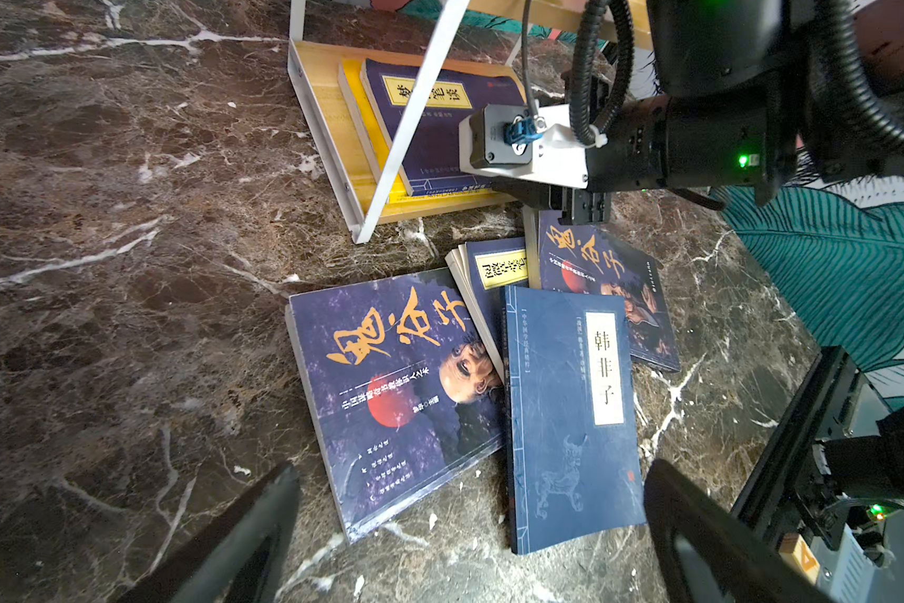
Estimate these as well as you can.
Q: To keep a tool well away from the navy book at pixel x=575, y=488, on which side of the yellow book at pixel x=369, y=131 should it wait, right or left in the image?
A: Left.
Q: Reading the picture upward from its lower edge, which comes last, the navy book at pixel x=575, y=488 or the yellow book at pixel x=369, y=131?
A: The yellow book.
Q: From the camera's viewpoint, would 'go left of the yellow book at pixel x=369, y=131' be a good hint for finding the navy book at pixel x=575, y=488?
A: No.
